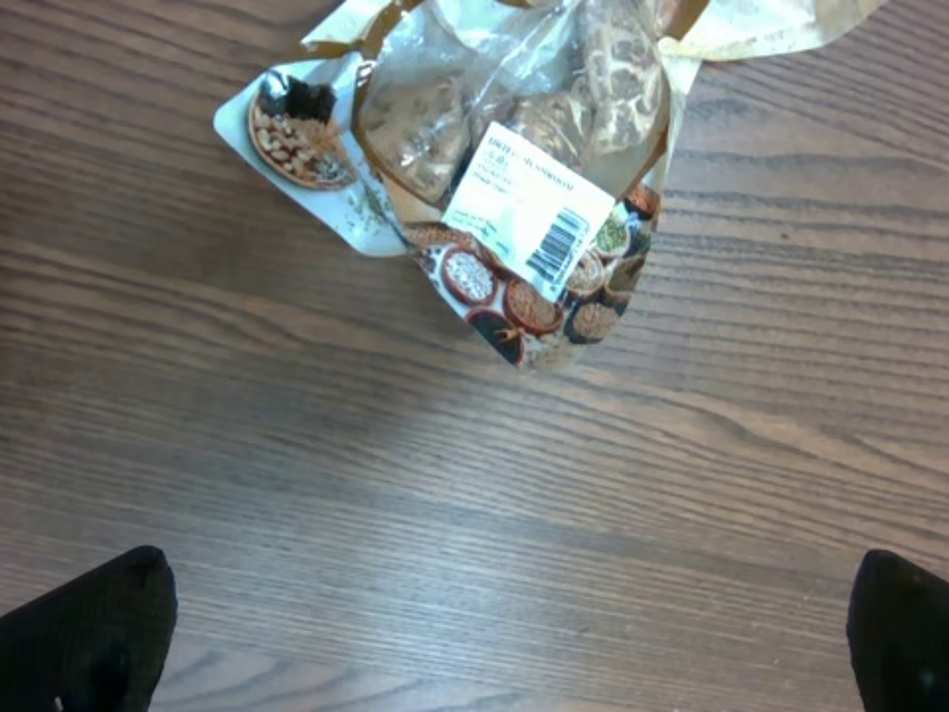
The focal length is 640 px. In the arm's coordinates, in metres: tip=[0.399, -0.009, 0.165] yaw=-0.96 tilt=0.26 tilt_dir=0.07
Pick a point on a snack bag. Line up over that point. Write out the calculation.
Snack bag: at (463, 129)
Where the gripper would land: (444, 340)
Gap right in the image ≈ 0.005 m
Gap up in the image ≈ 0.077 m
Image right, in the arm's axes = (cos(yaw), sin(yaw)) = (cos(-0.96), sin(-0.96)) = (0.574, -0.819)
Image up, in the arm's axes = (-sin(yaw), cos(yaw)) = (0.819, 0.574)
Move = gap right * image right + gap up * image up = 0.005 * (0.574, -0.819) + 0.077 * (0.819, 0.574) = (0.066, 0.040) m
Goal = tip + move = (0.399, -0.009) + (0.066, 0.040) = (0.465, 0.031) m
Length of the move = sqrt(0.066^2 + 0.040^2) = 0.077 m
Lined up before moving (within 0.02 m)? 0.077 >= 0.02, so no
